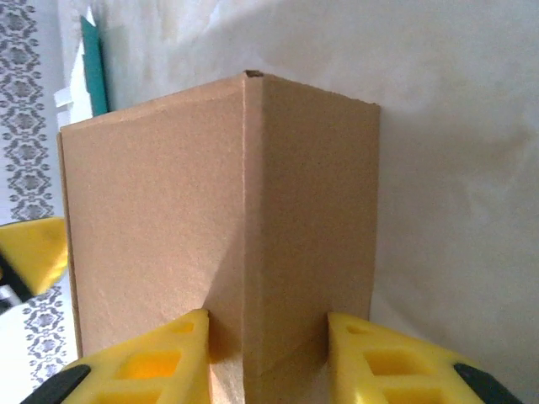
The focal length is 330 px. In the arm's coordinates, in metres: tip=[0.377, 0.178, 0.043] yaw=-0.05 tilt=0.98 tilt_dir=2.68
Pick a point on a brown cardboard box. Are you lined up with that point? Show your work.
Brown cardboard box: at (221, 195)
Where the gripper would land, going straight down: (271, 330)
Error right in the picture ≈ 0.004 m
Error up in the picture ≈ 0.039 m
Picture right, in the arm's axes = (cos(yaw), sin(yaw)) = (cos(-0.05), sin(-0.05)) = (0.999, -0.050)
Picture up, in the arm's axes = (-sin(yaw), cos(yaw)) = (0.050, 0.999)
Move = error right × picture right + error up × picture up = 0.004 × (0.999, -0.050) + 0.039 × (0.050, 0.999) = (0.006, 0.039) m
Target = tip + move = (0.377, 0.178) + (0.006, 0.039) = (0.383, 0.217) m
Distance to move = √(0.006² + 0.039²) = 0.039 m
Lined up (within 0.02 m)? 0.039 ≥ 0.02, so no
